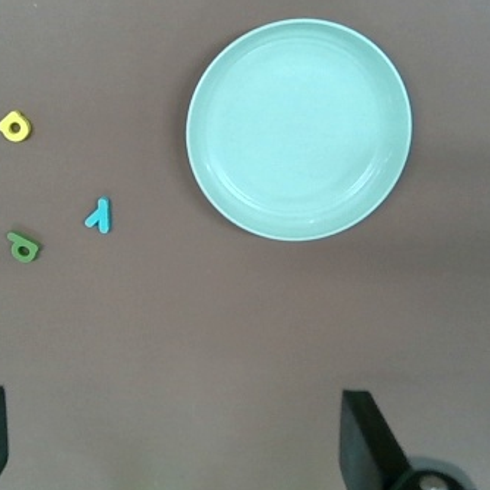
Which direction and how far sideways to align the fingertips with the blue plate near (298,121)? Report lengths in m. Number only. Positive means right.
+0.089
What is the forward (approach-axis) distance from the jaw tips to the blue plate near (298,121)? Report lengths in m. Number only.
0.367
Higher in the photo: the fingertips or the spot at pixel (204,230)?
the spot at pixel (204,230)
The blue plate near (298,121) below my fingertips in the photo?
no
